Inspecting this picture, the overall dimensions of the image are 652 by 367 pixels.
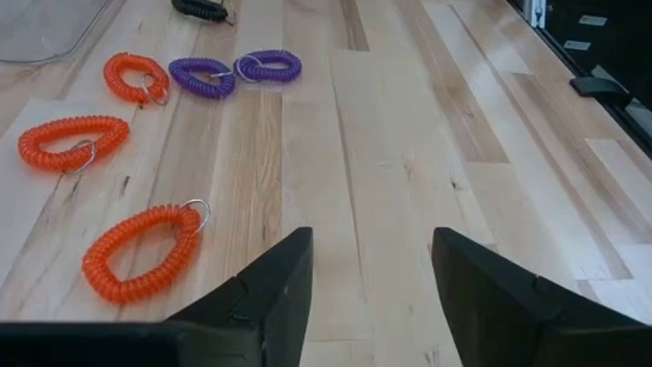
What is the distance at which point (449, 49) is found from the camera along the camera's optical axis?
0.426 m

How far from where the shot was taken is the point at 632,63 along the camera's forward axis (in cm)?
64.2

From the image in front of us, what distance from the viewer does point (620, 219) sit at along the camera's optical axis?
0.278 metres

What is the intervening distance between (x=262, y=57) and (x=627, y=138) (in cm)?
35.1

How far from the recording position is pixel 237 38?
38.1 cm

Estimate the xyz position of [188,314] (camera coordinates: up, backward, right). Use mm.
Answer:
(-21, -61, -22)

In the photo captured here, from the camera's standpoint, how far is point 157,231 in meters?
0.224

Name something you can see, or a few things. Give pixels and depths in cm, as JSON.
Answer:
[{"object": "reds", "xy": [141, 254], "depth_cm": 21.4}]

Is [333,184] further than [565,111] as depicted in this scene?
No

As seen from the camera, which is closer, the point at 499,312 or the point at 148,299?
the point at 499,312

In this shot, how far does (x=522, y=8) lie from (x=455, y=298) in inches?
22.78

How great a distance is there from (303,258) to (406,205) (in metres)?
0.185

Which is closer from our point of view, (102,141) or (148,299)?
(148,299)

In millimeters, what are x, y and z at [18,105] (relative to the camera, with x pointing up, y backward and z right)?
(55, -279, -218)

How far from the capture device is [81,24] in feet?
1.179

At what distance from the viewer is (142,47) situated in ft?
1.145

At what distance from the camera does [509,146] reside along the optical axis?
32.1 centimetres

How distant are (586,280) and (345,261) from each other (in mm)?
155
